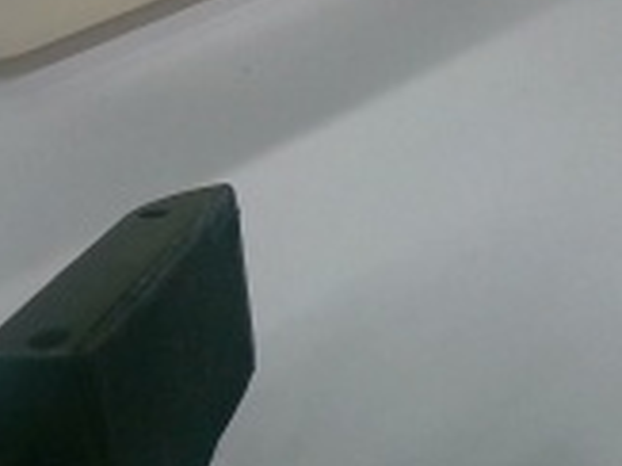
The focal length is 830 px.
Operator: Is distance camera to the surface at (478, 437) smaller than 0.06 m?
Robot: No.
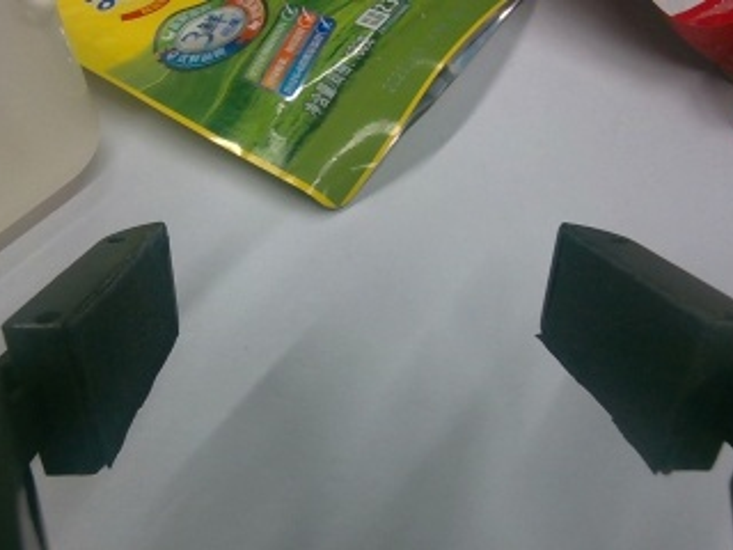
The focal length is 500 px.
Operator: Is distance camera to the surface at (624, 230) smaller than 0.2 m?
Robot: Yes.
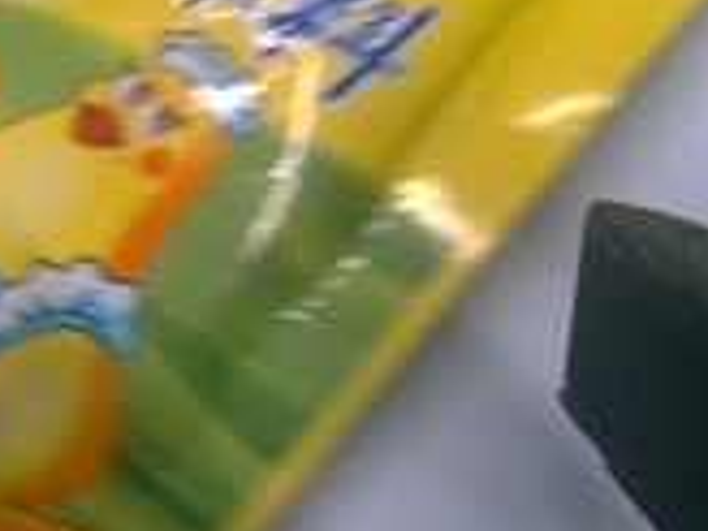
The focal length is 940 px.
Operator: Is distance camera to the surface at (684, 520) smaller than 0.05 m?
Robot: No.
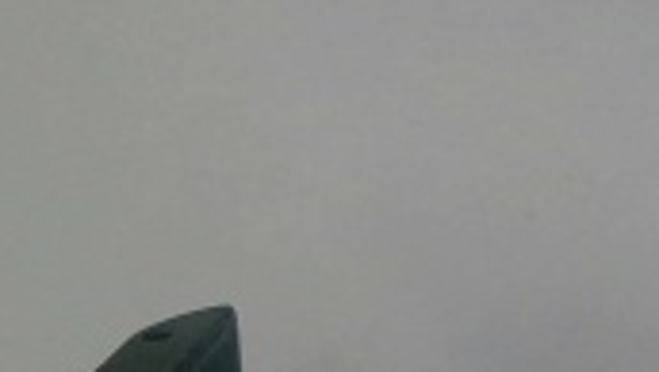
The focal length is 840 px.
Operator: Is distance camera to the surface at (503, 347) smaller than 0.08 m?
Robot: No.
